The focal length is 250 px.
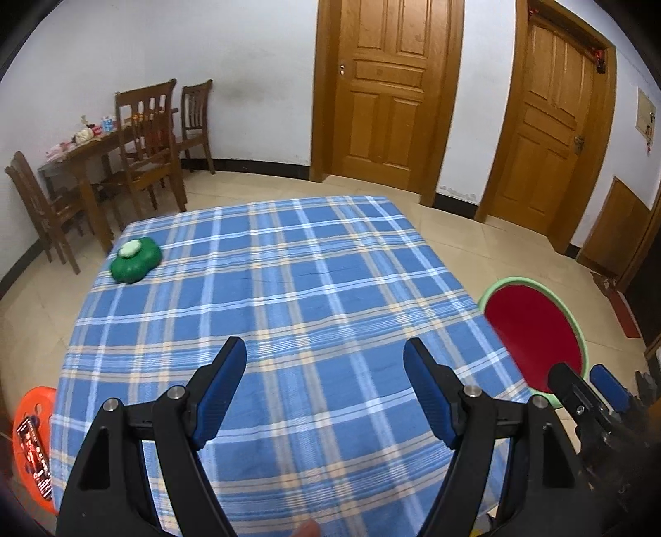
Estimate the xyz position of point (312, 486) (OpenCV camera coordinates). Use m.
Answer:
(-0.012, 0.167, 0.147)

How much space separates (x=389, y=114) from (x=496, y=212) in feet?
3.919

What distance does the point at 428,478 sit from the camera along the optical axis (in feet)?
0.482

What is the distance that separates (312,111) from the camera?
1592 millimetres

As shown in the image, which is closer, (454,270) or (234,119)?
(454,270)

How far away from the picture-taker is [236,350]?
100 millimetres

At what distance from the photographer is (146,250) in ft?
1.029

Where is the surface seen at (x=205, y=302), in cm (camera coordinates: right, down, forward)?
(-14.8, 3.5, 28.3)

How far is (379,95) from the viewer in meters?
1.535

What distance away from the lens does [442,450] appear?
0.166 metres

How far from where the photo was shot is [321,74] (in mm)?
1381

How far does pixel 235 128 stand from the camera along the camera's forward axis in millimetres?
1842

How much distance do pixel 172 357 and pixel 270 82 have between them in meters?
2.025

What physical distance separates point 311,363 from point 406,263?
0.670 feet

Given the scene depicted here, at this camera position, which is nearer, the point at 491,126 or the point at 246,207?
the point at 246,207

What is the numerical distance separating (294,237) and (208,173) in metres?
2.253
